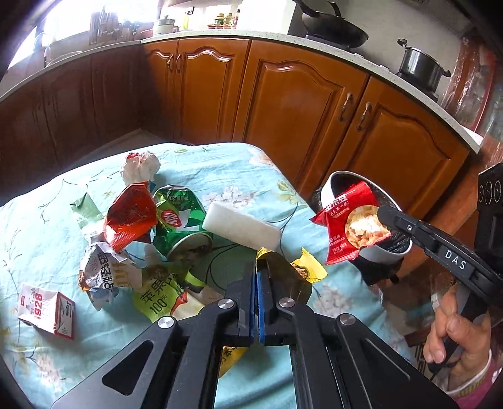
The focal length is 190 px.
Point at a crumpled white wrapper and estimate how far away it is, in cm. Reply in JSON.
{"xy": [104, 274], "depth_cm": 12.0}
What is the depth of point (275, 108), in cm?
66.0
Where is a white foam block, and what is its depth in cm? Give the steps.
Pixel: (240, 227)
Edge pixels: (206, 213), (280, 244)
Size in pixels = √((280 - 206)² + (244 - 213)²) = 80 px
Real size ≈ 8.1 cm
Depth = focal length × real size / size in pixels = 190 × 8.1 / 80 = 19.2 cm
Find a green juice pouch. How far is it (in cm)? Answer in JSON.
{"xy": [160, 297], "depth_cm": 14.6}
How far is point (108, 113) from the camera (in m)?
0.886
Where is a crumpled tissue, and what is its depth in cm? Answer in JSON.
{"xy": [140, 166], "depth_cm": 22.8}
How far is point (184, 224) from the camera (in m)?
0.196
